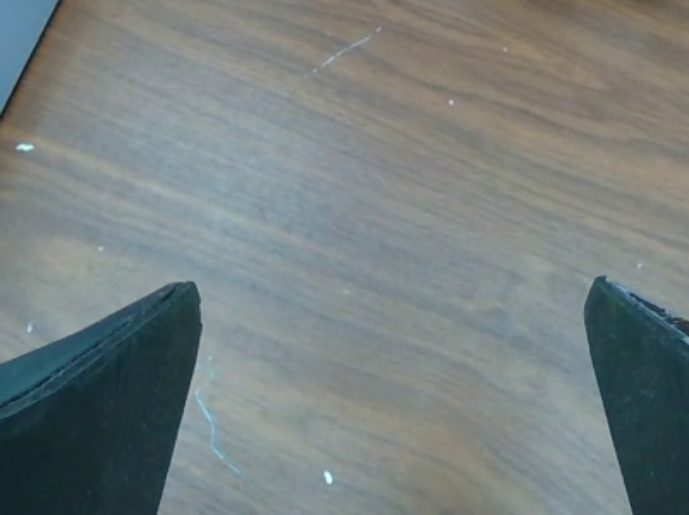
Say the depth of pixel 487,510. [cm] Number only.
27.7
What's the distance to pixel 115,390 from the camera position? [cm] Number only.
11.1
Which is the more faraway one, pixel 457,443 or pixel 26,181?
pixel 26,181
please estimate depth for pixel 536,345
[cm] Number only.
28.6
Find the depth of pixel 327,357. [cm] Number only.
29.7
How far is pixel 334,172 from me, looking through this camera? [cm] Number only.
31.3
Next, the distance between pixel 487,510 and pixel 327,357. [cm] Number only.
9.1
